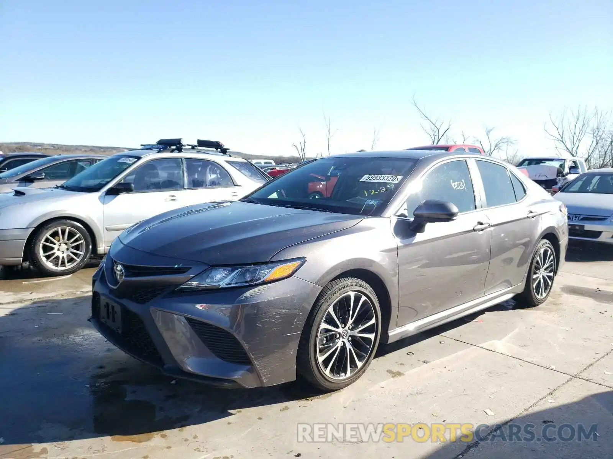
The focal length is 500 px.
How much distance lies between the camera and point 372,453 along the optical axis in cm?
263

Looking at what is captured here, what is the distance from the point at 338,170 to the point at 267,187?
692mm

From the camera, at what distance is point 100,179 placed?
267 inches

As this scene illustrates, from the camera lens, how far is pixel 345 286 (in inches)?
122

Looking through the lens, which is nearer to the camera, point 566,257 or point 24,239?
point 24,239

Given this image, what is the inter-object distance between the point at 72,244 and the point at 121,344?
3.88 metres

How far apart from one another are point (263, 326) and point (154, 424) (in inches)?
33.2

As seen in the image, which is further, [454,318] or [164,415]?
[454,318]

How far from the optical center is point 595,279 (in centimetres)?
665

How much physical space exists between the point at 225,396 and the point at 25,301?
3017 mm

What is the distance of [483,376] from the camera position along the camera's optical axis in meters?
3.55

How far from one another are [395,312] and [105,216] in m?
4.48

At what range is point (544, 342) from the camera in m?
4.26

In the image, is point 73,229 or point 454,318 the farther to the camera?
point 73,229

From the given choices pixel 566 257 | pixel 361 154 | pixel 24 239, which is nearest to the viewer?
pixel 361 154

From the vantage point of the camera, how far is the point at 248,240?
9.89 feet

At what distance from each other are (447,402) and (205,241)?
72.0 inches

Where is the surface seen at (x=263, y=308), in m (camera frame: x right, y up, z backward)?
(-0.24, -0.44, -2.74)

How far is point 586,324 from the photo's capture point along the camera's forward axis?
15.6ft

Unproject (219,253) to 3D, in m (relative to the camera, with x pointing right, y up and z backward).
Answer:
(-0.50, -0.14, -2.89)

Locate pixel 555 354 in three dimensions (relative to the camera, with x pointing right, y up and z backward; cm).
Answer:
(200, -101, -400)

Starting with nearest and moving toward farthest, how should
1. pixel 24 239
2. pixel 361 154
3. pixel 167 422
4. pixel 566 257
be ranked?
pixel 167 422
pixel 361 154
pixel 24 239
pixel 566 257

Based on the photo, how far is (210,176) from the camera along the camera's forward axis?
288 inches
